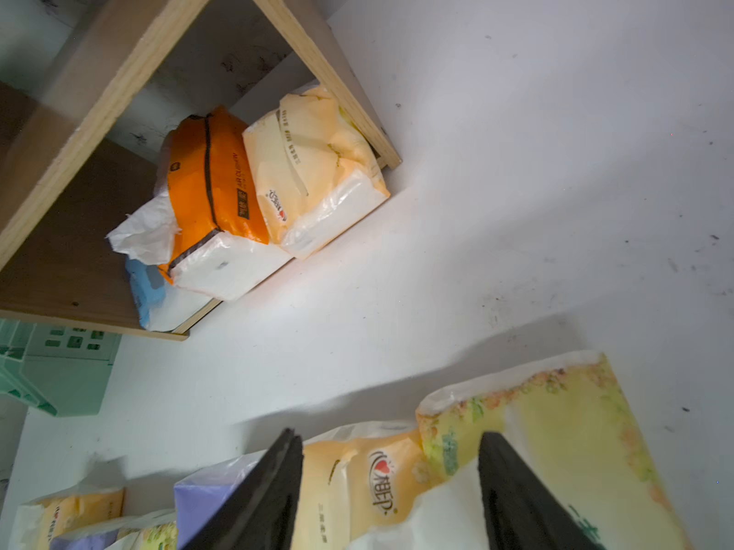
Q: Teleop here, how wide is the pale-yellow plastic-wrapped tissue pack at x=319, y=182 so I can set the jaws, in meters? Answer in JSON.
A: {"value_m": 0.093}
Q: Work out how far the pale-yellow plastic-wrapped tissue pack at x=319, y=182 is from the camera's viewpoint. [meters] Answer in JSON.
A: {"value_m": 0.223}
